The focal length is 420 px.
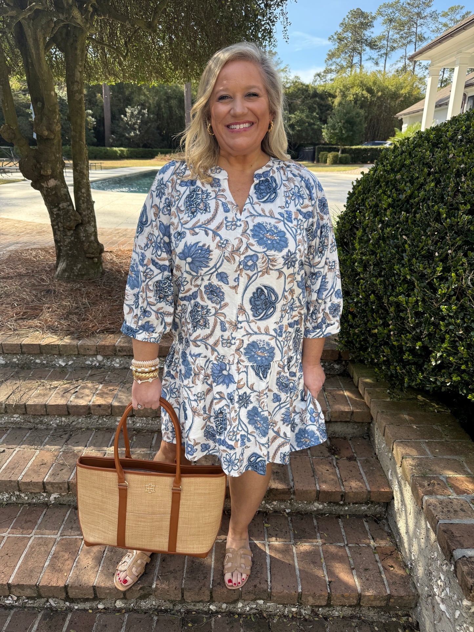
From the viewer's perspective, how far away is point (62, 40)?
11.2 feet

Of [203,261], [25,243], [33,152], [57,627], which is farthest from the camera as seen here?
[25,243]

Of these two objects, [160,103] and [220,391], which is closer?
[220,391]

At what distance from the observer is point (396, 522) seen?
6.49 feet

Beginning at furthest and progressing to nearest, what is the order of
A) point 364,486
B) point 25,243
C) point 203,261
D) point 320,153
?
point 320,153 → point 25,243 → point 364,486 → point 203,261

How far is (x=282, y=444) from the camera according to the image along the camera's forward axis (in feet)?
5.18

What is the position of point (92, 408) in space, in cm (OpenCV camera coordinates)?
(-83, 53, 241)

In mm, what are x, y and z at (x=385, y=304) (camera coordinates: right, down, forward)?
(729, -55, 2070)

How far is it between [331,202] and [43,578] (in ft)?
28.3

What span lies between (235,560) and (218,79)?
1845 millimetres

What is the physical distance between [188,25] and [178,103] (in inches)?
1271

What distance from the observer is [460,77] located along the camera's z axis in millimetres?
12398

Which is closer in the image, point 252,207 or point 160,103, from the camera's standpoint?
point 252,207

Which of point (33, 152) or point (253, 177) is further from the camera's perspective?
point (33, 152)

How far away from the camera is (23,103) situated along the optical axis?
2441cm

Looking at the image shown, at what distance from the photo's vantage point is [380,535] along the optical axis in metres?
2.00

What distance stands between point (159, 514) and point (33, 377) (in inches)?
63.5

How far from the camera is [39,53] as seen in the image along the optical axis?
3.13 meters

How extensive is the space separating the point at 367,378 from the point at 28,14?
3.23 metres

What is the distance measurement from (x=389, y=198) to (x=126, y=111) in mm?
36119

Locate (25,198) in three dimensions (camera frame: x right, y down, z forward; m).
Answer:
(-4.70, -2.62, 9.36)

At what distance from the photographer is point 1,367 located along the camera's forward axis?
9.20 ft

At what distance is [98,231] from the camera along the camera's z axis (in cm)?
605
